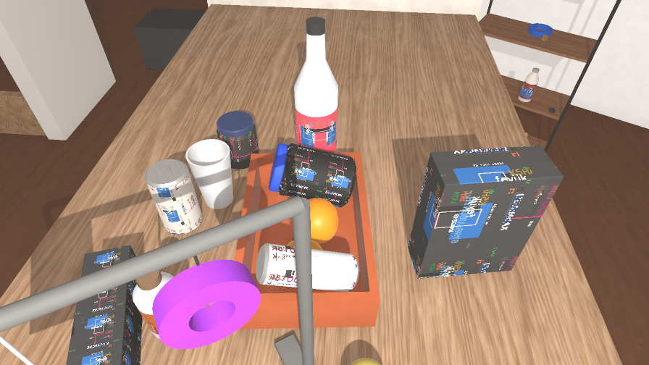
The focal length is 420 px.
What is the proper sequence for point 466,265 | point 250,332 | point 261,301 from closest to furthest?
point 261,301 < point 250,332 < point 466,265

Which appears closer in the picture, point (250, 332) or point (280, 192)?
point (250, 332)

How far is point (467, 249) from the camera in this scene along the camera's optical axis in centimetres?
61.5

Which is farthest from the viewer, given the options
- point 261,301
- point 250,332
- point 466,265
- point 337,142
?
point 337,142

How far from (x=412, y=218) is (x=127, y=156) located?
592mm

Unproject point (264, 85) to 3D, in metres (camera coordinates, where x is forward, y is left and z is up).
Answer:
(1.064, 0.155, 0.247)

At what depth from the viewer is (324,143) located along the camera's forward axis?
75.8cm

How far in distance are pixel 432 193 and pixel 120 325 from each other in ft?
1.432

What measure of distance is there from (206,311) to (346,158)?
437mm

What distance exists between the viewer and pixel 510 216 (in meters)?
0.570

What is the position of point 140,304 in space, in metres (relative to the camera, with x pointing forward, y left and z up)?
(0.527, 0.233, -0.154)

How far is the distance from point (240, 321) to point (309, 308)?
84 millimetres

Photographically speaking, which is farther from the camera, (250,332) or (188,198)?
(188,198)

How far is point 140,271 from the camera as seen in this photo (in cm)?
24.1

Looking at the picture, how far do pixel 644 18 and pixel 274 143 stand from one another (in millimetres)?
2355

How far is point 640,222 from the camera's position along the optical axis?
1.962 meters

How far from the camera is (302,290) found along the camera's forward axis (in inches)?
13.68

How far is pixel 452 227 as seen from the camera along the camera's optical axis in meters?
0.573

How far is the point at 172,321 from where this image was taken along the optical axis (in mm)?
264

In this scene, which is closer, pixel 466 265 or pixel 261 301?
pixel 261 301

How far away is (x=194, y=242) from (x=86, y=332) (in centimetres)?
37.4

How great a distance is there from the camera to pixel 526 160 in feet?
1.788

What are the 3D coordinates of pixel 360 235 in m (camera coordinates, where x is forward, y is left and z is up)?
(0.670, -0.058, -0.086)
